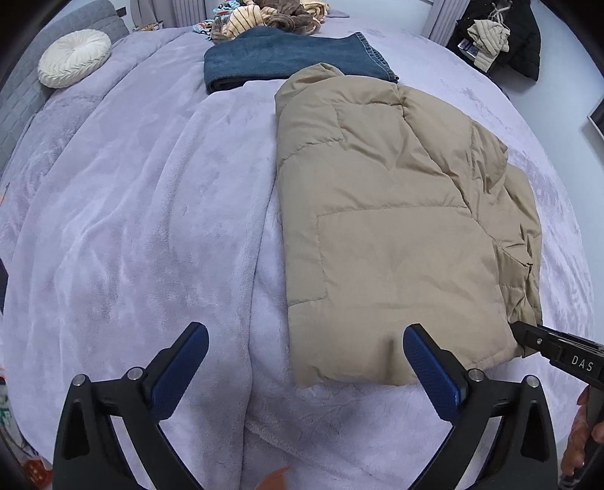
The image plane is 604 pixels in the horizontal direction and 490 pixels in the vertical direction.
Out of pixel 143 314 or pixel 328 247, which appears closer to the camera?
pixel 328 247

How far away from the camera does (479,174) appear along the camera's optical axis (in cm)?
16.5

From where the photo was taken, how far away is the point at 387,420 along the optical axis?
187mm

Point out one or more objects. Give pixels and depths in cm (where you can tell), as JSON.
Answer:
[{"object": "grey quilted headboard", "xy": [22, 87]}, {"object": "round cream pleated cushion", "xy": [74, 57]}, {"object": "folded blue denim garment", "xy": [286, 60], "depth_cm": 37.1}]

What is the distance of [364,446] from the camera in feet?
0.571

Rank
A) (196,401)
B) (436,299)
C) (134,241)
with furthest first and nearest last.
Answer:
(134,241) → (196,401) → (436,299)

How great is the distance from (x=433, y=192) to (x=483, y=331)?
0.113 meters

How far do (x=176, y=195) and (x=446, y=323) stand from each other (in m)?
0.292

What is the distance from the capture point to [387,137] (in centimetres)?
17.2

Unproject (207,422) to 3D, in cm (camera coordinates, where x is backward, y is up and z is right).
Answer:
(-17.0, -15.9, -9.3)

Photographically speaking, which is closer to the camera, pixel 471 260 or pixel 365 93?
pixel 471 260

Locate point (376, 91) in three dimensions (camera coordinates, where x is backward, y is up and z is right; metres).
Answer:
(-0.185, 0.170, 0.073)

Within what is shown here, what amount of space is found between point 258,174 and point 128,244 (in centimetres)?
17.9

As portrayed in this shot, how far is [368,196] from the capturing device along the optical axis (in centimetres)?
16.0

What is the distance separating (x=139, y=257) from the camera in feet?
0.676

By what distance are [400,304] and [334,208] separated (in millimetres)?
80

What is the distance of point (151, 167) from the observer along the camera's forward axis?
0.256 meters

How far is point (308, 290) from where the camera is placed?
158mm
